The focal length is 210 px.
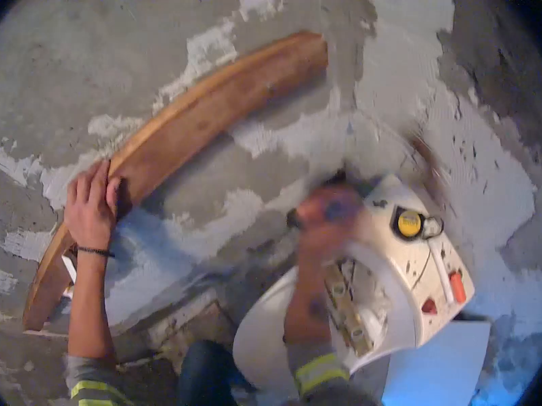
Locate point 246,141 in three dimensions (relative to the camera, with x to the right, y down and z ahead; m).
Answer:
(-0.053, -0.134, 0.435)

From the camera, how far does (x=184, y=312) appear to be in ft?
3.23

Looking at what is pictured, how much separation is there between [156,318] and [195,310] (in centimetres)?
23.9

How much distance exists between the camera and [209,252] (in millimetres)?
717

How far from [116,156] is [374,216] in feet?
1.77

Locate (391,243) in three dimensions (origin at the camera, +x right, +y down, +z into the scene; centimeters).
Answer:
(28.5, 9.3, 42.5)

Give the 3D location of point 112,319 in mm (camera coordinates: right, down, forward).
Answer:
(-754, 559, 664)

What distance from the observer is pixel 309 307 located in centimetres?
36.9

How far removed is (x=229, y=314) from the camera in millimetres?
991

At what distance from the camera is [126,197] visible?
0.27m

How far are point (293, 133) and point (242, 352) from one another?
673 millimetres

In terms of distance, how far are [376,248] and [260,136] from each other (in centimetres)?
37.8

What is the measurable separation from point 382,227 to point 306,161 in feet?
1.07

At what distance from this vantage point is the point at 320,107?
49.9 centimetres

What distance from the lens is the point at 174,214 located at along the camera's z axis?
0.47 metres

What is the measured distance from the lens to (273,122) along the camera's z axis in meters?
0.45

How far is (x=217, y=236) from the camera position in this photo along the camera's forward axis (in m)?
0.68
